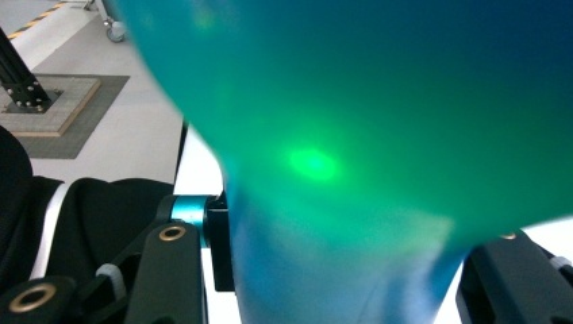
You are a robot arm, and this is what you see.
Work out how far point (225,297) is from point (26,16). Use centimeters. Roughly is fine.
approximately 292 centimeters

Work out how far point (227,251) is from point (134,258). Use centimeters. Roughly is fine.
approximately 3 centimeters

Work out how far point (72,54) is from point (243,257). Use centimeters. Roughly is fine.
approximately 225 centimeters

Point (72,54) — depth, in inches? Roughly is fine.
approximately 70 inches

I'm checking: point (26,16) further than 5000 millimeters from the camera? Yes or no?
no

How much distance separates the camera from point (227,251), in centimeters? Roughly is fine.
approximately 9 centimeters

